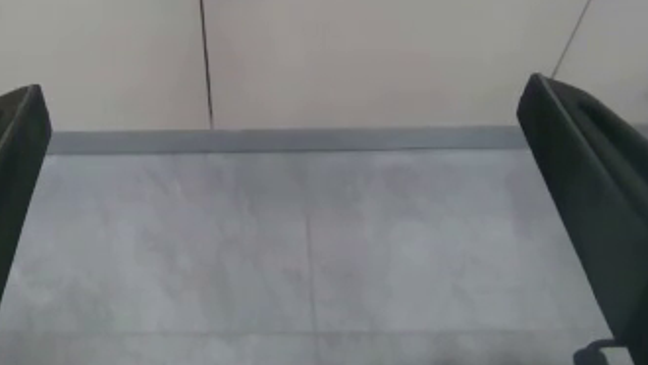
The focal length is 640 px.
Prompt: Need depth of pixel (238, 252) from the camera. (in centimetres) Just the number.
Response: 89.8

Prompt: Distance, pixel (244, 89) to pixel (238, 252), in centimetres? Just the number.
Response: 23.6

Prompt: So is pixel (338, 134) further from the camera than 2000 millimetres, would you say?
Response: No

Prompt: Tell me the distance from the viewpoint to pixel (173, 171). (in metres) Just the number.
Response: 0.975

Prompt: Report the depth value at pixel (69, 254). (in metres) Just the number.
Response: 0.873

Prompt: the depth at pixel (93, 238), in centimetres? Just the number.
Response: 89.1

